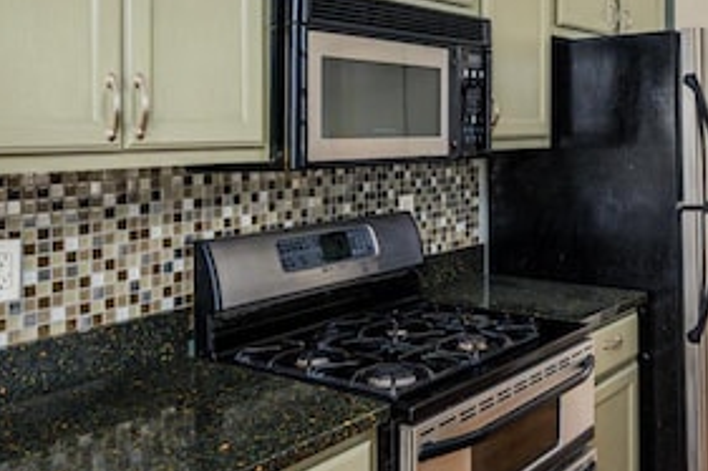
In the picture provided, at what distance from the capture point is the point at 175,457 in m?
1.49

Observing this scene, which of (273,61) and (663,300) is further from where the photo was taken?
(663,300)

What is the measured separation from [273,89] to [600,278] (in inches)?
56.9

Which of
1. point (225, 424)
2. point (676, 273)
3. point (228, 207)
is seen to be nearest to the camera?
point (225, 424)

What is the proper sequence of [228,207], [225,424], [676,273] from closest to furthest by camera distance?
[225,424] < [228,207] < [676,273]

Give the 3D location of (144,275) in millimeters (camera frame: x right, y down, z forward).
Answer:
(-456, 79, 2010)

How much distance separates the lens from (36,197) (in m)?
1.81

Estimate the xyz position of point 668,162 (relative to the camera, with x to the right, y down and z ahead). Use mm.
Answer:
(999, -227, 2511)

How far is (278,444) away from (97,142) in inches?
23.9

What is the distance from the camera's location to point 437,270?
9.25 ft

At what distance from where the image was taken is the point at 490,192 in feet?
9.93

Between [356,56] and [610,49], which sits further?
[610,49]

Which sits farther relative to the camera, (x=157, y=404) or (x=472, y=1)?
(x=472, y=1)

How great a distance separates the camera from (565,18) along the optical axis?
2.72 m

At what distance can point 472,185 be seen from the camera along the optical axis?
2991 mm

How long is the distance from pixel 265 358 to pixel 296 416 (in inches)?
15.2

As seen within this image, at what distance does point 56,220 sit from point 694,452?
6.57 ft

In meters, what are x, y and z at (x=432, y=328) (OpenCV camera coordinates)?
(0.21, 0.24, 2.23)

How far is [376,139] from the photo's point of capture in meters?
2.01

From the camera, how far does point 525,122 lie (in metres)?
2.61

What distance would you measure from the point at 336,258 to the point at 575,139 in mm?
982

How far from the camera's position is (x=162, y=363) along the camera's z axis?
2017mm

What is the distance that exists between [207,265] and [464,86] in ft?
2.66
